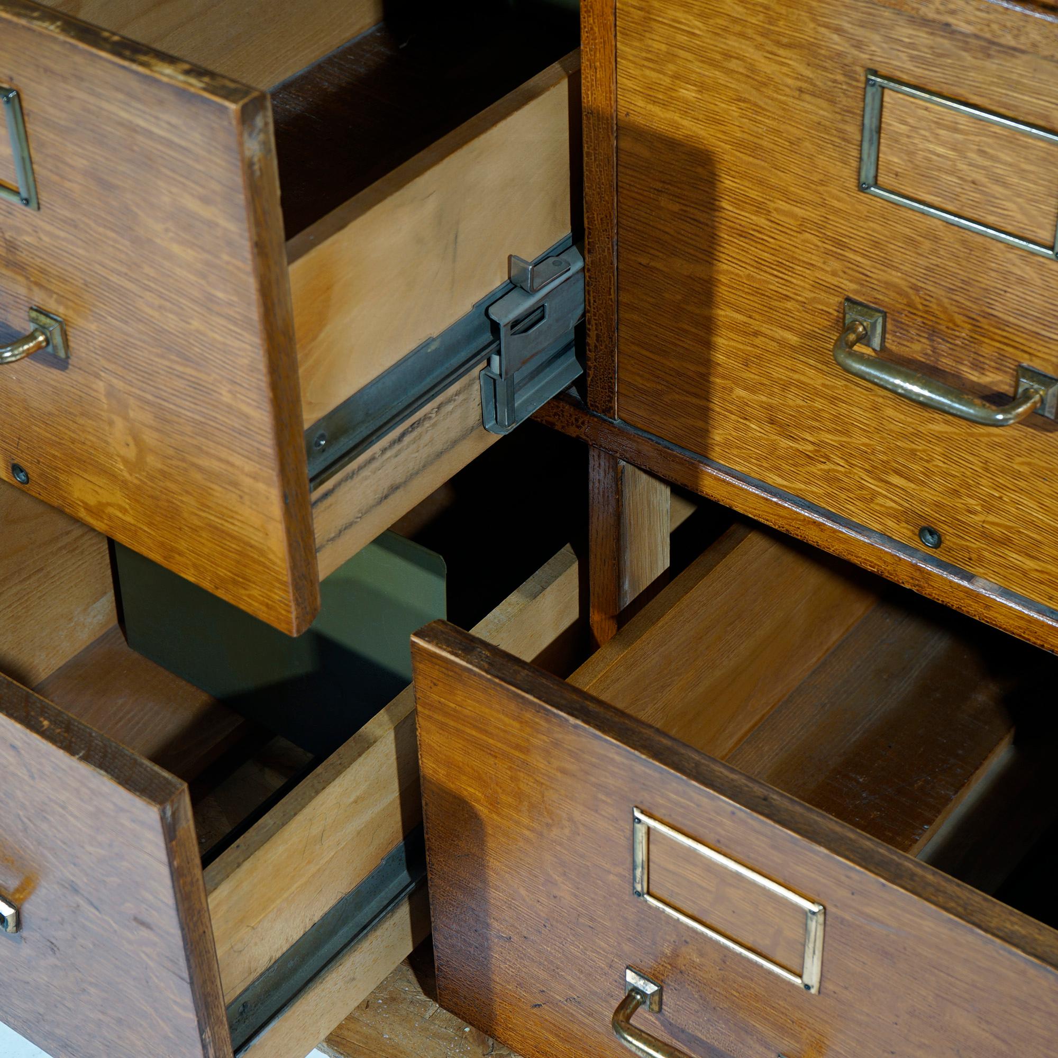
Depth of the metal latch at x=533, y=339 from the viewer? Report lengths in cm. Tell me briefly.
The metal latch at x=533, y=339 sits about 114.2 cm away.

Is the drawer runner hardware at x=463, y=347 more than 60 cm from where the picture was taken?
yes

Depth reading at the brass label holder at x=746, y=874? Report lengths in cm. Tell me briefly.
I'd estimate 99.8 cm.

The metal latch at x=533, y=339 and the surface at x=196, y=23: distance? Report lengths in cm. Tell me briefly.
My estimate is 31.7 cm.

How far from the camera would you say the surface at x=196, y=23 is? Report lengths in cm. Tell me briefly.
I'd say 131.5 cm.

How far back from the lens is the surface at x=826, y=865? Report lengths in cm. Tell me briefly.
Its depth is about 96.8 cm.

Give me the depth of the surface at x=68, y=689. Report lengths in cm. Tell me briefly.
Around 149.1 cm.

The brass label holder at x=746, y=874 and the surface at x=826, y=865: distance? Report lengths in cm. Tell me briefly.
Somewhere around 4.4 cm.

